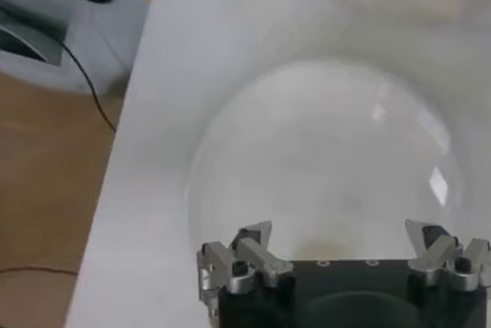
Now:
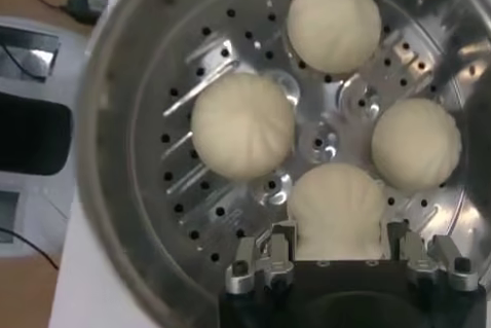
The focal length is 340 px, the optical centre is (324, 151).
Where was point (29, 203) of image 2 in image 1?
[79, 27]
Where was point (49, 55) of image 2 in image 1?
out of view
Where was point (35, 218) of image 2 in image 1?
[84, 44]
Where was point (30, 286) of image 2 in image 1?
[65, 132]
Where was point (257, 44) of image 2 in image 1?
out of view
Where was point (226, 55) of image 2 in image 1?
out of view
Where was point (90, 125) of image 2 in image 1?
out of view
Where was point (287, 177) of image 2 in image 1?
out of view
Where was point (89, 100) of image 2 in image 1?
out of view
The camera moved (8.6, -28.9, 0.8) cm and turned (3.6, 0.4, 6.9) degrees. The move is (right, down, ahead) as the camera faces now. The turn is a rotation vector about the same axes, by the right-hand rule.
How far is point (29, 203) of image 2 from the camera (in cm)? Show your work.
Same point in image 1: (79, 27)
Lens distortion: small
Without the rotation = (79, 27) rotated by (-3.6, -0.4, -6.9) degrees = (68, 80)
Shift in y = 80 - 203 = -123 px
Pixels from centre = 80 - 151 = -71 px
Depth = (focal length * move down - pixels from centre * move ahead) / shift = (340 * (-28.9) - (-71) * 0.8) / (-123) = (-9826 - (-56.8)) / (-123) = -9769.2 / (-123) = 79.4 cm
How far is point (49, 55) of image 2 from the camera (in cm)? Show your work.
Same point in image 1: out of view, so can't triangulate
Estimated depth ~ 84.0 cm
